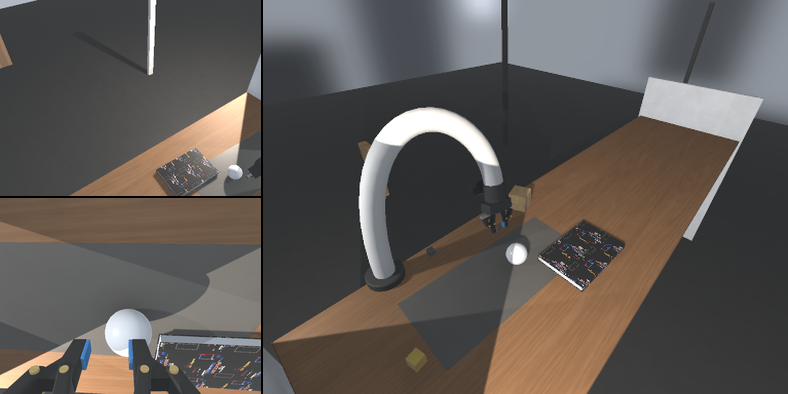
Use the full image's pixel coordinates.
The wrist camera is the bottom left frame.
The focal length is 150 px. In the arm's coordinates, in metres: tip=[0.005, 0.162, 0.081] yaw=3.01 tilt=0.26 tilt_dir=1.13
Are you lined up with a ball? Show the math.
Ball: pixel (127, 330)
Where the gripper would land: (121, 280)
Offset right in the image ≈ 0.009 m
Offset up in the image ≈ -0.032 m
Image right, in the arm's axes = (cos(yaw), sin(yaw)) = (cos(3.01), sin(3.01)) = (-0.991, 0.131)
Image up, in the arm's axes = (-sin(yaw), cos(yaw)) = (-0.131, -0.991)
Move = offset right × image right + offset up × image up = 0.009 × (-0.991, 0.131) + (-0.032) × (-0.131, -0.991) = (-0.005, 0.033) m
Goal = tip + move = (0.005, 0.162) + (-0.005, 0.033) = (0.000, 0.195) m
Length of the move = √((-0.005)² + 0.033²) = 0.033 m
Lined up (within 0.02 m)? 0.033 ≥ 0.02, so no
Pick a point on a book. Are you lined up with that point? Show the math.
Book: pixel (220, 360)
Where the gripper would land: (121, 280)
Offset right in the image ≈ 0.154 m
Offset up in the image ≈ -0.129 m
Image right, in the arm's axes = (cos(yaw), sin(yaw)) = (cos(3.01), sin(3.01)) = (-0.991, 0.131)
Image up, in the arm's axes = (-sin(yaw), cos(yaw)) = (-0.131, -0.991)
Move = offset right × image right + offset up × image up = 0.154 × (-0.991, 0.131) + (-0.129) × (-0.131, -0.991) = (-0.136, 0.148) m
Goal = tip + move = (0.005, 0.162) + (-0.136, 0.148) = (-0.131, 0.310) m
Length of the move = √((-0.136)² + 0.148²) = 0.201 m
Lined up (within 0.02 m)? 0.201 ≥ 0.02, so no
